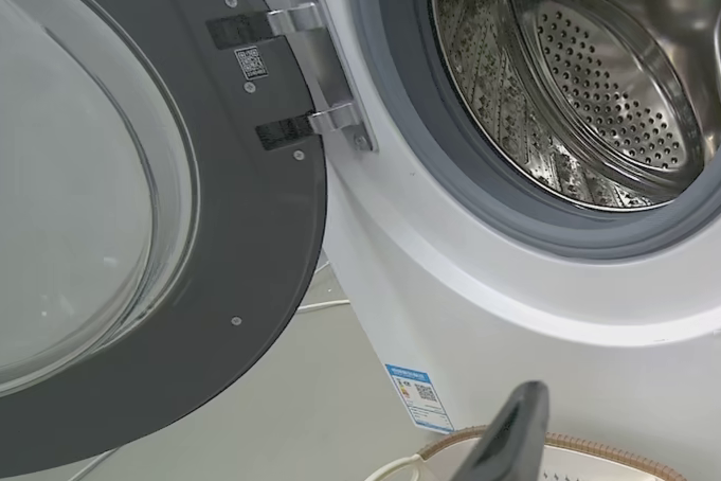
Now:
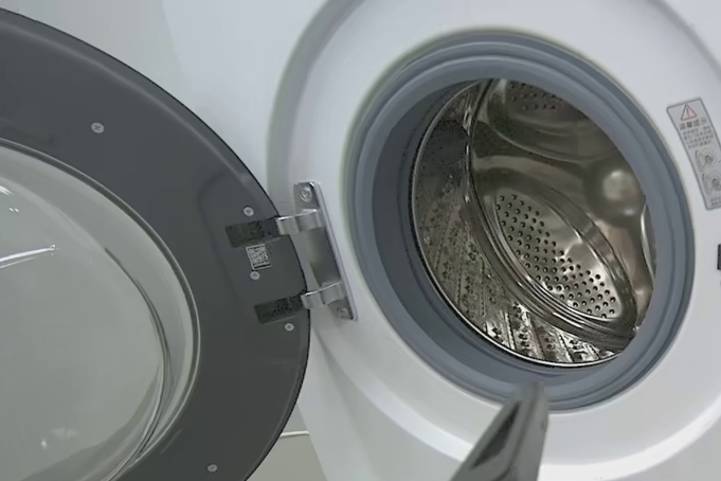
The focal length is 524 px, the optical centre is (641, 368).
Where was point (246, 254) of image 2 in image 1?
[235, 59]
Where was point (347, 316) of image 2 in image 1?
[367, 146]
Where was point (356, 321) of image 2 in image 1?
[377, 153]
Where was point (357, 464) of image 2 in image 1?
[397, 324]
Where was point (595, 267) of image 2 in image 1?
[656, 104]
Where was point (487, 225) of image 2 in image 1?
[528, 52]
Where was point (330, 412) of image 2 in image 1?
[361, 262]
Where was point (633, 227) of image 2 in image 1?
[704, 46]
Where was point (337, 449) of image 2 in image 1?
[375, 308]
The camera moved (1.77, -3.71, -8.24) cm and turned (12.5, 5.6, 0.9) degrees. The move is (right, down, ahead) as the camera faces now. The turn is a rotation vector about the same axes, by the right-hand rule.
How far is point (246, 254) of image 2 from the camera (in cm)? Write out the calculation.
In image 1: (235, 59)
Lens distortion: too large to triangulate
Depth ≈ 46.6 cm
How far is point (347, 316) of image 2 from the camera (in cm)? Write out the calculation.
In image 1: (367, 146)
Lens distortion: small
Without the rotation = (367, 146) rotated by (-12.5, -5.6, -0.9) degrees = (316, 267)
Shift in y = 267 - 316 = -49 px
Pixels from centre = 267 - 368 = -101 px
Depth = (focal length * move down - pixels from centre * move ahead) / shift = (524 * (-3.71) - (-101) * (-8.24)) / (-49) = (-1944.04 - 832.24) / (-49) = -2776.28 / (-49) = 56.7 cm
